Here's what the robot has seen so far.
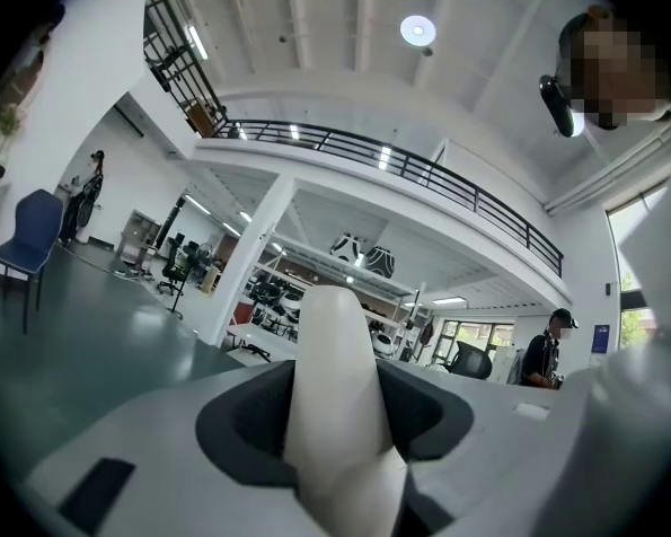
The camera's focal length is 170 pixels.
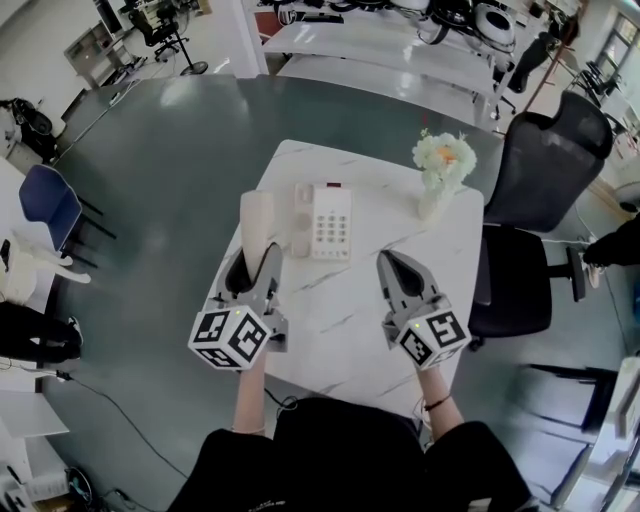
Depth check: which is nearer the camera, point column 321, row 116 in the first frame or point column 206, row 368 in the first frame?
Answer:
point column 206, row 368 in the first frame
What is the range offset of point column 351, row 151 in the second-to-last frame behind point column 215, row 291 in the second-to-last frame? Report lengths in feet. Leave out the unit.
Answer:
2.1
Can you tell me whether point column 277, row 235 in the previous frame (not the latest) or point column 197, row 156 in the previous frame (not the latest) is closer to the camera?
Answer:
point column 277, row 235 in the previous frame (not the latest)
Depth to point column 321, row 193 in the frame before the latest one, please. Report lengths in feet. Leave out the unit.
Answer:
7.2
